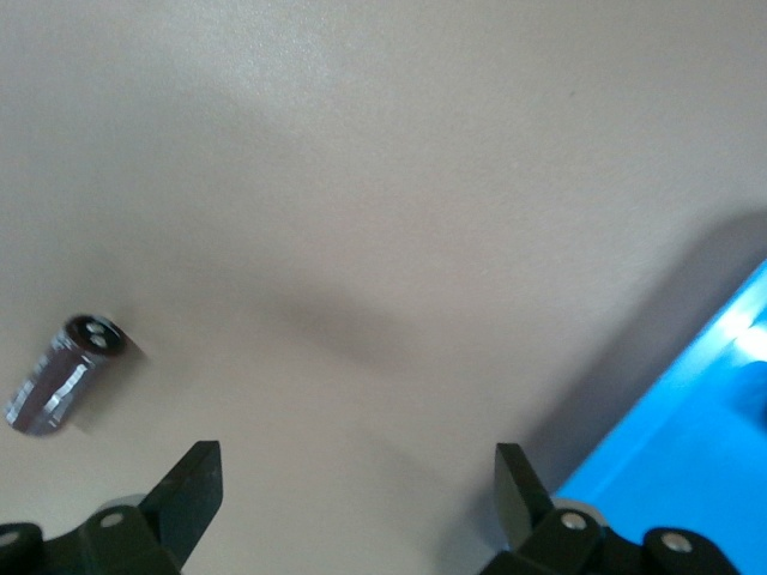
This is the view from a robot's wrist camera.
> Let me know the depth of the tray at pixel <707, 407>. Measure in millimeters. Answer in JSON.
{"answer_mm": 229}
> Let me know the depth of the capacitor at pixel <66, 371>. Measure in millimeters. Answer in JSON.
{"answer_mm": 226}
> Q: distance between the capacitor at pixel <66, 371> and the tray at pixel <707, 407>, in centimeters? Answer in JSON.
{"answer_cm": 31.7}
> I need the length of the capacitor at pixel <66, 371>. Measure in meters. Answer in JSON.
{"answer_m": 0.069}
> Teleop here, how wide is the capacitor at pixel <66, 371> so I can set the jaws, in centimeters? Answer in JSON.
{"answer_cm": 2.6}
